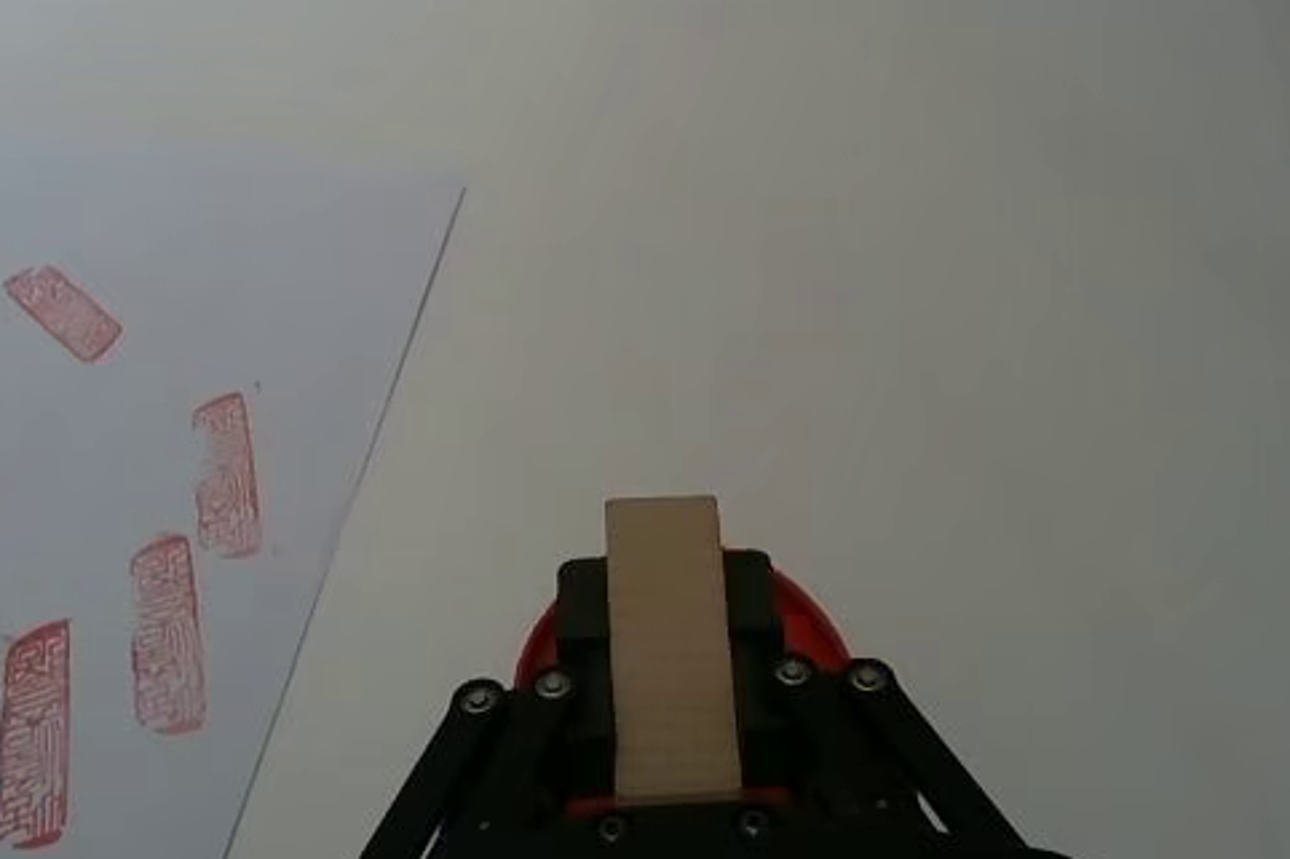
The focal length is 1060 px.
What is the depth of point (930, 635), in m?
0.21
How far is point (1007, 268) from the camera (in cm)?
27.6
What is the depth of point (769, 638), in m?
0.15
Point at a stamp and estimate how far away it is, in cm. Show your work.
Location: (167, 651)
Edges: (160, 536), (171, 734)
Size in pixels = √((171 − 160)² + (734 − 536)²) = 198 px
Actual size ≈ 4.1 cm
Depth = focal length × actual size / size in pixels = 1060 × 4.1 / 198 = 21.9 cm
